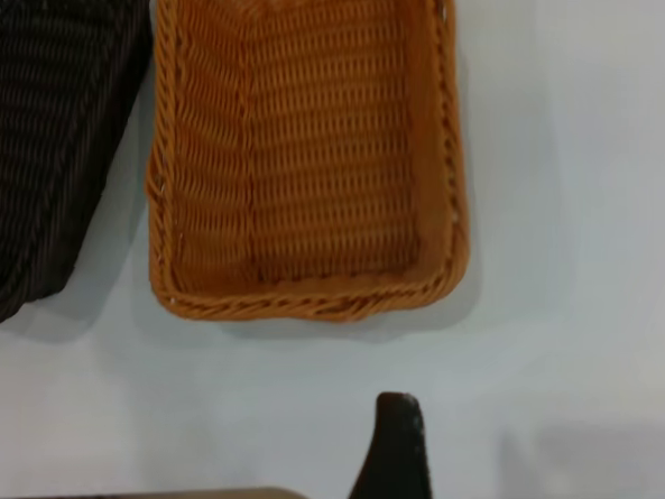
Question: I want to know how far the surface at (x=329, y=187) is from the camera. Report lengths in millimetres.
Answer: approximately 503 millimetres

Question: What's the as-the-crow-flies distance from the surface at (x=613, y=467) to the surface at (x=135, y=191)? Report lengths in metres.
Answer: approximately 0.396 metres

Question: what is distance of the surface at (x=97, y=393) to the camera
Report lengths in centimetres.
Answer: approximately 50.6 centimetres

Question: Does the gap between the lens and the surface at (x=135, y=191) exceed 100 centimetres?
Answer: no

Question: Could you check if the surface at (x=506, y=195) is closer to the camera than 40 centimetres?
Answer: no

